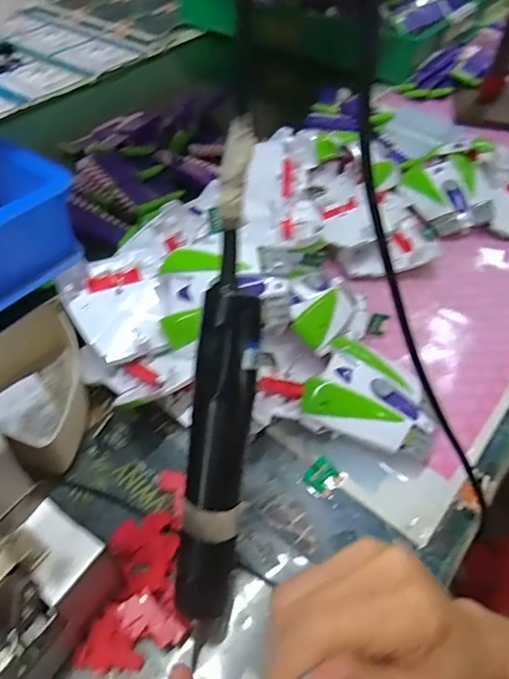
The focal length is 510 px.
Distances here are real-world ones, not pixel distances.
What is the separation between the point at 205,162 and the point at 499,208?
1.255 feet

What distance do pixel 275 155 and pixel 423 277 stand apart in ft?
0.765

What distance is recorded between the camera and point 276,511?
0.396m

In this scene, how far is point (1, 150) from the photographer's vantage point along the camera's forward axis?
1.358ft

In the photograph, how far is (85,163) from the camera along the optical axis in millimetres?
649

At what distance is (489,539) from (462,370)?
617 millimetres

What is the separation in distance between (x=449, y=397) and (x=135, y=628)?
31.8 centimetres

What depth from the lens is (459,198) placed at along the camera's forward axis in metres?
0.611

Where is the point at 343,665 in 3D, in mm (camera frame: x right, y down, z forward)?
(31, 114, 182)

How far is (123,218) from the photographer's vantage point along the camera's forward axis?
2.042 feet

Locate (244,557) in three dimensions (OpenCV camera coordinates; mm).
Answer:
(-7, 158, 374)

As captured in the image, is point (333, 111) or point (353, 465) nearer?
point (353, 465)

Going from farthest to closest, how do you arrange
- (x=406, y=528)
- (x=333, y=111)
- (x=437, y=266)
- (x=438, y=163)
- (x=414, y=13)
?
(x=414, y=13) > (x=333, y=111) > (x=438, y=163) > (x=437, y=266) > (x=406, y=528)

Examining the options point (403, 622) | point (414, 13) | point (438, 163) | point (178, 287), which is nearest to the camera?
point (403, 622)

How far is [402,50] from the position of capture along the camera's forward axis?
821 mm

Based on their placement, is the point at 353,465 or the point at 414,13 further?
the point at 414,13

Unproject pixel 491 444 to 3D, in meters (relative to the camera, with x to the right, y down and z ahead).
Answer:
(0.202, 0.089, 0.443)

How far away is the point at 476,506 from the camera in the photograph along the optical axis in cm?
40.0

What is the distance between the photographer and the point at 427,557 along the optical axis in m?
0.379

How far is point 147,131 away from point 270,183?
8.37 inches

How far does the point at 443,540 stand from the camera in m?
0.387

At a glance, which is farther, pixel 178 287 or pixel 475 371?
pixel 475 371

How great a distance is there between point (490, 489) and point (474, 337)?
162 mm
